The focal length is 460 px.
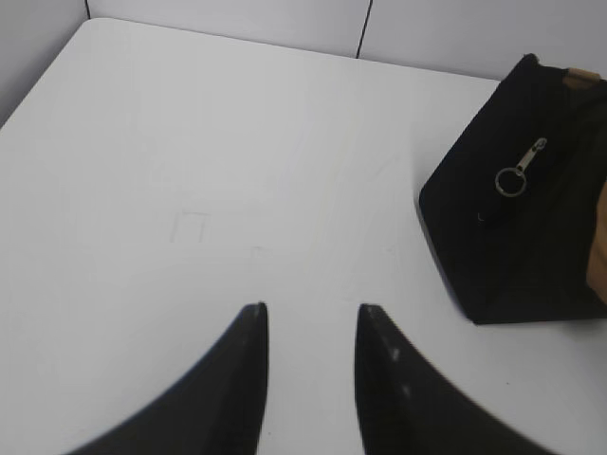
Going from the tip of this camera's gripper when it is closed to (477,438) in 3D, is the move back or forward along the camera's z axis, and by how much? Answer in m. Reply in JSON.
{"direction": "back", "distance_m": 0.055}

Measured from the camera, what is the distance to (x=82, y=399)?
1.235 ft

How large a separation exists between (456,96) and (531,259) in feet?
1.376

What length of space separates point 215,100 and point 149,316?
353 millimetres

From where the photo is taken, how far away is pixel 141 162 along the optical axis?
1.858 ft

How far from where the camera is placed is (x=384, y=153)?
63.7 cm

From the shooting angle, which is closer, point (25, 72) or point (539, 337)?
point (539, 337)

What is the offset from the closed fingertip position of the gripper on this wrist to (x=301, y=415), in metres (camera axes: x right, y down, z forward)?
(-0.006, 0.134, 0.267)

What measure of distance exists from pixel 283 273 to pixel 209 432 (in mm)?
416

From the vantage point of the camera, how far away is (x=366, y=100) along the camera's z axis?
719 millimetres

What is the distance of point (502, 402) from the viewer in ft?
1.361

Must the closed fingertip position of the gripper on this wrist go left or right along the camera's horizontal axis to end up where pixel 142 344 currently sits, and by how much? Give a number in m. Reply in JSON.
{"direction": "left", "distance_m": 0.146}

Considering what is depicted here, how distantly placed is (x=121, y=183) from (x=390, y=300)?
32.9cm

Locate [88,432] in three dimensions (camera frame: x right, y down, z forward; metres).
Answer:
(-0.166, 0.168, 0.360)

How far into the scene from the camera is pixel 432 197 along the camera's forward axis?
0.538 meters

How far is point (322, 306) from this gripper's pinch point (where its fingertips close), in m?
0.345

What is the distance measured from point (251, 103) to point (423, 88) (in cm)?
28.5

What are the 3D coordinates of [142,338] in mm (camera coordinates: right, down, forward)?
(-145, 111, 416)

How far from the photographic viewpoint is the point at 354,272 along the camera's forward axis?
0.492 m

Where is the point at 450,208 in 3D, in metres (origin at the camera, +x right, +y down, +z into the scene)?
(0.154, -0.006, 0.496)

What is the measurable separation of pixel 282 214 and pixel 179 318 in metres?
0.167

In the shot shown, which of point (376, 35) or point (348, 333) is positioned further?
point (376, 35)

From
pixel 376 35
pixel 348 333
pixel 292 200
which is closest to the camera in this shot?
pixel 348 333

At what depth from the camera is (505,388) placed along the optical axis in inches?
16.70

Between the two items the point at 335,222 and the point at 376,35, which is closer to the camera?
the point at 335,222

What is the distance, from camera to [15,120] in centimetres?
59.3

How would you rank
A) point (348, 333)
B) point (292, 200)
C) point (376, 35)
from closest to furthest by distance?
point (348, 333)
point (292, 200)
point (376, 35)
